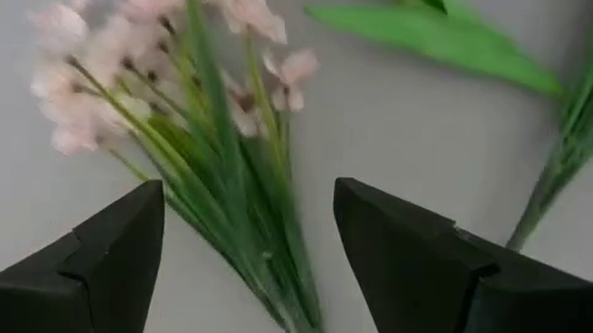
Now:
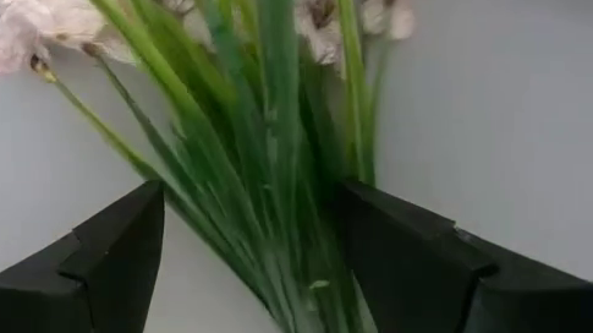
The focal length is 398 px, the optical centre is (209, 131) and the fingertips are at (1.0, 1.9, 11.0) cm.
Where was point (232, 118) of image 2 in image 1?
[207, 170]
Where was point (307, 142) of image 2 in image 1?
[252, 180]
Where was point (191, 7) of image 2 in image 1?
[173, 111]
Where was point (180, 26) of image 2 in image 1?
[169, 121]
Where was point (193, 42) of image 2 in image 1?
[178, 128]
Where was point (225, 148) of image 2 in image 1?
[206, 187]
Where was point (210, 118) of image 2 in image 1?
[194, 171]
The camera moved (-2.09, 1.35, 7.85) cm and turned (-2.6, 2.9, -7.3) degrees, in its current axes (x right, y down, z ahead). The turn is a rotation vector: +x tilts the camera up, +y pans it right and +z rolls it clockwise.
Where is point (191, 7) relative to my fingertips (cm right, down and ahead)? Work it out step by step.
In image 1: (173, 111)
Lens distortion: small
Corrected for the turn = (173, 111) rotated by (2.6, -2.9, 7.3) degrees = (156, 87)
Disparity in y = 87 − 7 = 80 px
Pixels from centre = 87 − 131 = -44 px
Depth = (focal length × move down − pixels from centre × move ahead) ÷ disparity = (398 × 1.35 − (-44) × 7.85) ÷ 80 = (537.3 − (-345.4)) ÷ 80 = 882.7 ÷ 80 = 11.0 cm
Right of the camera = (x − centre x) × depth ÷ focal length = (191 − 209) × 11.0 ÷ 398 = -0.5 cm
Down from the camera = (y − centre y) × depth ÷ focal length = (7 − 131) × 11.0 ÷ 398 = -3.4 cm
Offset = (right, down, depth) − fingertips = (-0.5, -3.4, 11.0) − (1.0, 1.9, 11.0) = (-1.5, -5.3, 0.0) cm
Between the fingers? no
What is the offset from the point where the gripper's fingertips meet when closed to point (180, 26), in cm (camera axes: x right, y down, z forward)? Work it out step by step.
In image 1: (169, 121)
Lens distortion: small
Corrected for the turn = (169, 121) rotated by (2.6, -2.9, 7.3) degrees = (151, 96)
Disparity in y = 96 − 26 = 70 px
Pixels from centre = 96 − 131 = -35 px
Depth = (focal length × move down − pixels from centre × move ahead) ÷ disparity = (398 × 1.35 − (-35) × 7.85) ÷ 70 = (537.3 − (-274.75)) ÷ 70 = 812.05 ÷ 70 = 11.6 cm
Right of the camera = (x − centre x) × depth ÷ focal length = (180 − 209) × 11.6 ÷ 398 = -0.8 cm
Down from the camera = (y − centre y) × depth ÷ focal length = (26 − 131) × 11.6 ÷ 398 = -3.1 cm
Offset = (right, down, depth) − fingertips = (-0.8, -3.1, 11.6) − (1.0, 1.9, 11.0) = (-1.8, -5.0, 0.6) cm
Between the fingers? no
